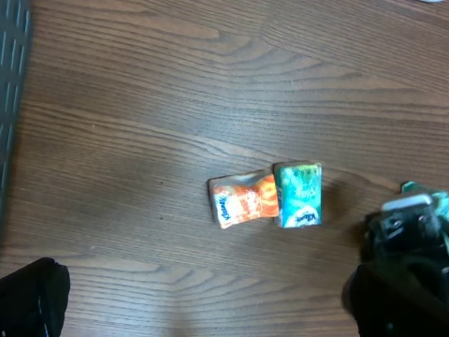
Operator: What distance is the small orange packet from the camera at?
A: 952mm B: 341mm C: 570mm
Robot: B
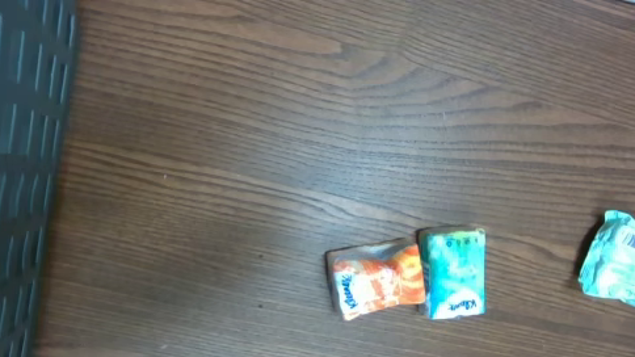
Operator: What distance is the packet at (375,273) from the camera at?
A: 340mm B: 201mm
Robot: A
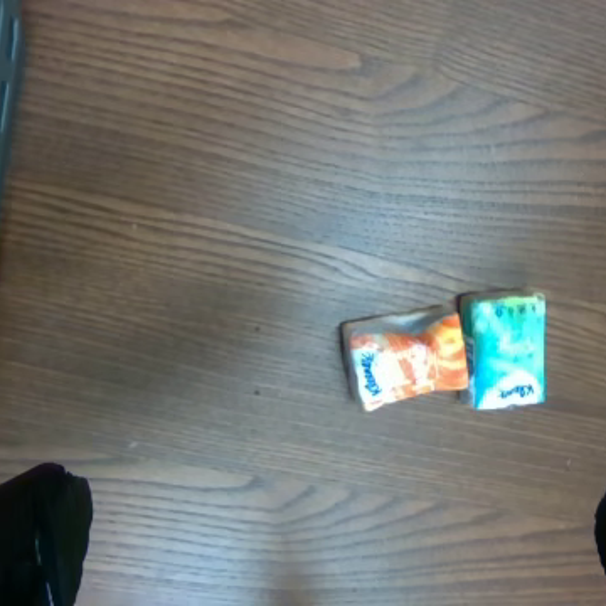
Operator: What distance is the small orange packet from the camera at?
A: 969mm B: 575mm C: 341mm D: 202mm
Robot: C
